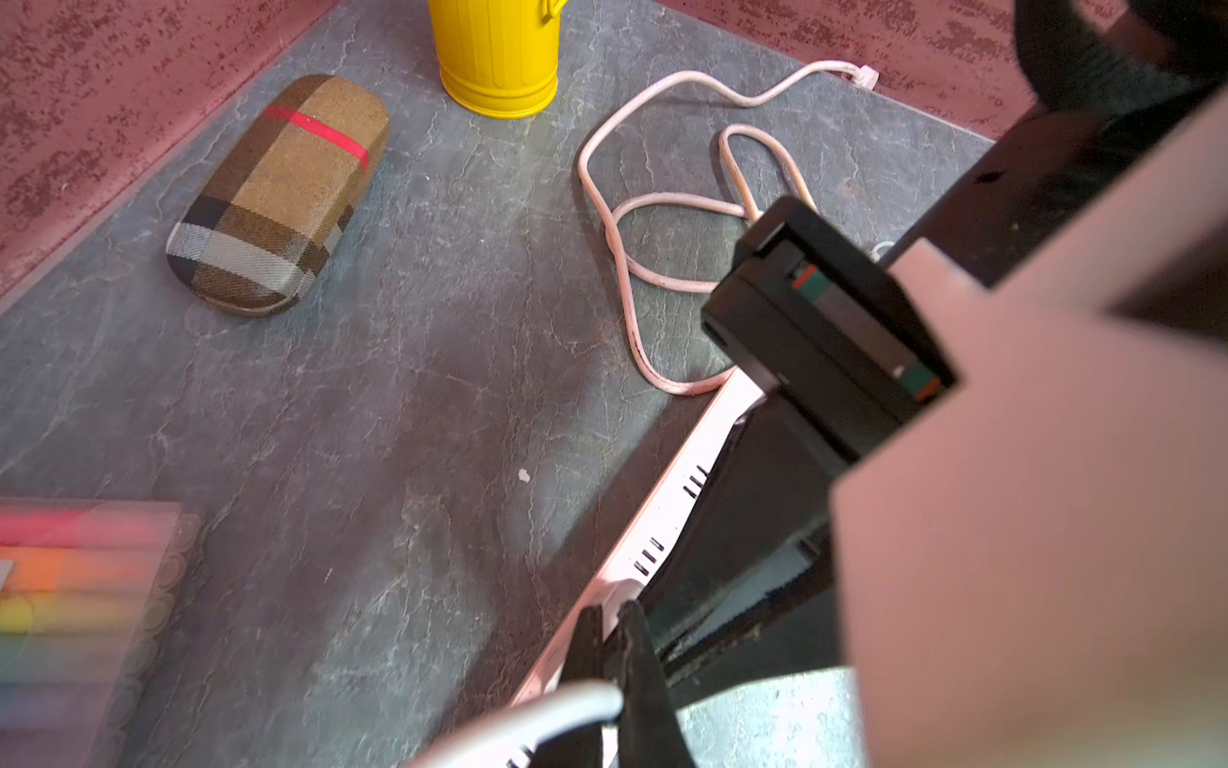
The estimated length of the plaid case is 15.6 centimetres.
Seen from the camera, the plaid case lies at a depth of 22.7 centimetres.
